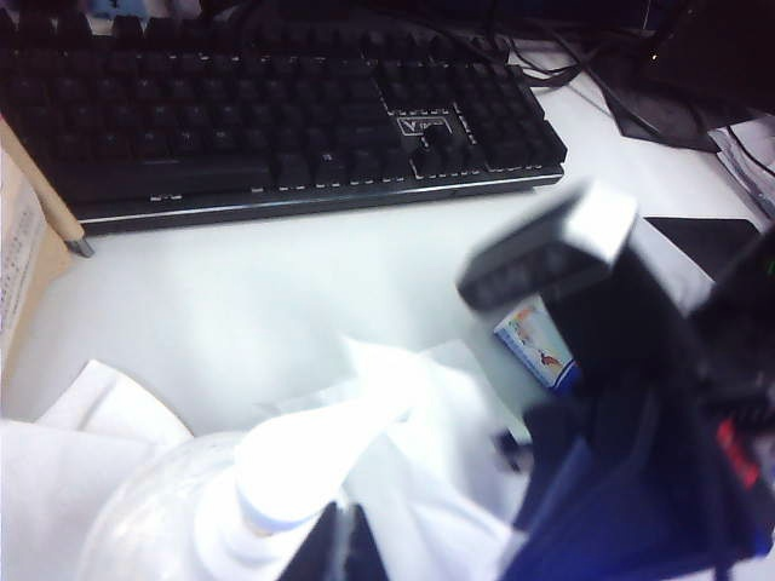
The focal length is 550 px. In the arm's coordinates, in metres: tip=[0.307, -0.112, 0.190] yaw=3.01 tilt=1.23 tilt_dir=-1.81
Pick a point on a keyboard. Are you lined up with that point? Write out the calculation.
Keyboard: pixel (158, 124)
Going straight down, the gripper lands: below the image
Offset right in the image ≈ -0.100 m
Offset up in the image ≈ 0.234 m
Image right, in the arm's axes = (cos(yaw), sin(yaw)) = (cos(3.01), sin(3.01)) = (-0.991, 0.131)
Image up, in the arm's axes = (-sin(yaw), cos(yaw)) = (-0.131, -0.991)
Move = offset right · image right + offset up · image up = -0.100 · (-0.991, 0.131) + 0.234 · (-0.131, -0.991) = (0.068, -0.245) m
New position = tip + move = (0.307, -0.112) + (0.068, -0.245) = (0.375, -0.357) m
Distance to move = √(0.068² + (-0.245)²) = 0.254 m
Lined up (within 0.02 m)? 0.254 ≥ 0.02, so no
